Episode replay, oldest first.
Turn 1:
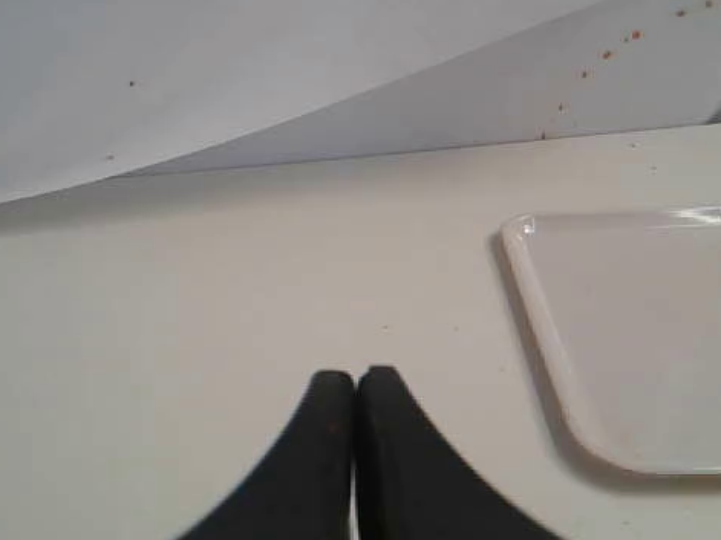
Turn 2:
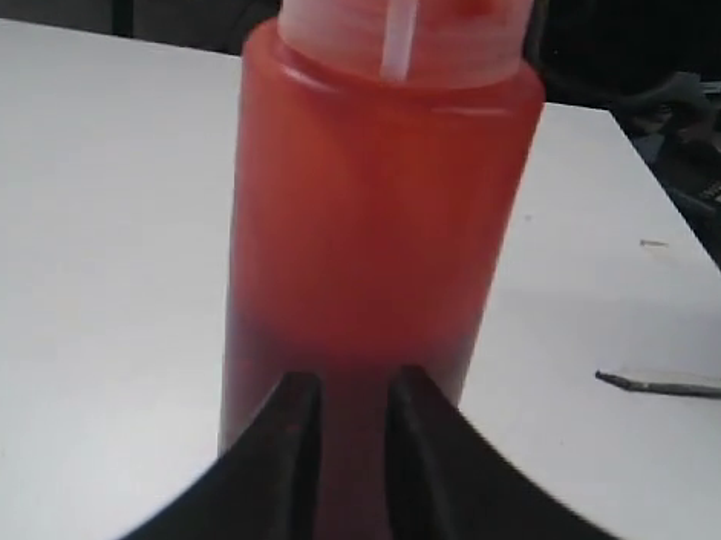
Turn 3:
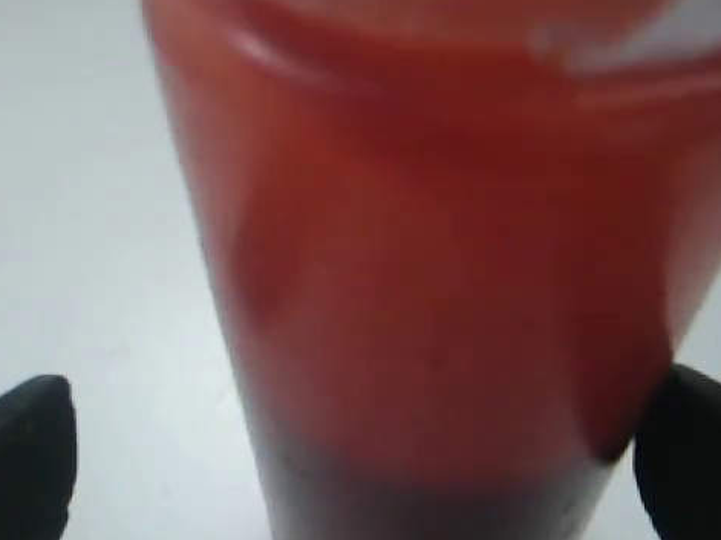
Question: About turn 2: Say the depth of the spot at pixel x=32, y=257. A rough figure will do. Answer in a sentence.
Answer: The camera is 33 cm from the spot at pixel x=32, y=257.

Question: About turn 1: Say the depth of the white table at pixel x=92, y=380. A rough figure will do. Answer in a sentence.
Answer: It's 43 cm away.

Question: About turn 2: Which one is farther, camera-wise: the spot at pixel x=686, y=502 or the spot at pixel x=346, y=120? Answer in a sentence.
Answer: The spot at pixel x=686, y=502 is deeper.

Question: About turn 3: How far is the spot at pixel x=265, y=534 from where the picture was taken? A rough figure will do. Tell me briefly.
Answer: Approximately 17 cm.

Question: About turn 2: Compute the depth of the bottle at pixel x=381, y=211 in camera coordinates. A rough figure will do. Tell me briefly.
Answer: 15 cm.

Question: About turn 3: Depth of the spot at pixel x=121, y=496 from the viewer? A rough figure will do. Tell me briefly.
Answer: Roughly 18 cm from the viewpoint.

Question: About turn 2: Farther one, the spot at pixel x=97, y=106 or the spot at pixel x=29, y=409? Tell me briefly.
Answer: The spot at pixel x=97, y=106, I'd say.

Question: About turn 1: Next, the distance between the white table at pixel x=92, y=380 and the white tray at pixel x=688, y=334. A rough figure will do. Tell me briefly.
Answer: roughly 34 cm

